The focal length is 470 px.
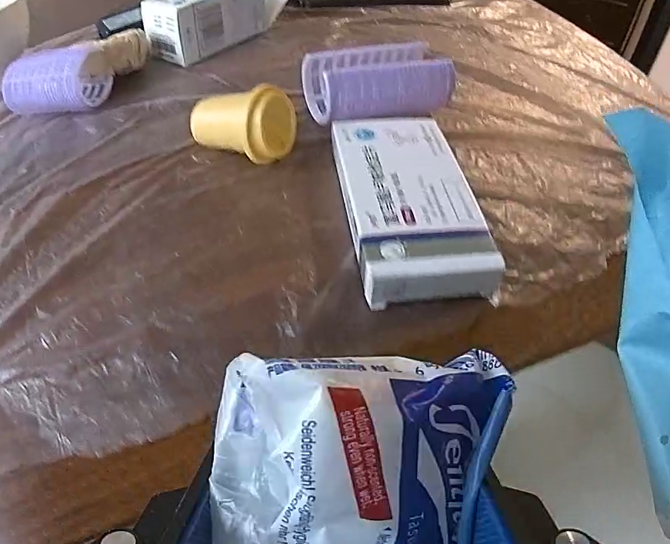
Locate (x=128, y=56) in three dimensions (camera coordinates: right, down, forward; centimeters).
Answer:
(-12.0, -13.1, 24.1)

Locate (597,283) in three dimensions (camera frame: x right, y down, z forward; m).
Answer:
(0.104, 0.002, 0.169)

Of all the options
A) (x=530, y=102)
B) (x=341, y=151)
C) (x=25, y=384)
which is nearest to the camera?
(x=25, y=384)

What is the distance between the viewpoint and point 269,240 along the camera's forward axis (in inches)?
6.72

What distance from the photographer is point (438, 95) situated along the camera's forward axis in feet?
0.686

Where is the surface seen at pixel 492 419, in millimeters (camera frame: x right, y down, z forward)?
(35, 32, 97)

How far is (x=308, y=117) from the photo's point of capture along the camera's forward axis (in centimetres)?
22.2

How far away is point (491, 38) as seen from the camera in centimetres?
31.0

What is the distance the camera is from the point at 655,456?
0.123 meters

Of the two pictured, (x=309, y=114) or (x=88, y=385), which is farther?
(x=309, y=114)

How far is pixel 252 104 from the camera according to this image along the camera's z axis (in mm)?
177

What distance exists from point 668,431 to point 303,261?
139mm

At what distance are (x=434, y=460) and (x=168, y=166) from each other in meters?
0.167

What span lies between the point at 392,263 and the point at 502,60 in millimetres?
220

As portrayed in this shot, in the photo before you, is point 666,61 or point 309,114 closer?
point 309,114

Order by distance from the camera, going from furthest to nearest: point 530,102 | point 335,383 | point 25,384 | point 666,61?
1. point 666,61
2. point 530,102
3. point 25,384
4. point 335,383

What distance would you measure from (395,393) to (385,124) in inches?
5.32

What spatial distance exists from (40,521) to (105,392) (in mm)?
46

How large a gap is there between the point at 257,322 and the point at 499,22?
0.335m

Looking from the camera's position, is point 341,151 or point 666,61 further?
point 666,61

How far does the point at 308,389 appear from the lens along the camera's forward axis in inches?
3.53

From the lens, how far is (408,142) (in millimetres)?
187

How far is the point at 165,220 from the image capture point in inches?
6.93
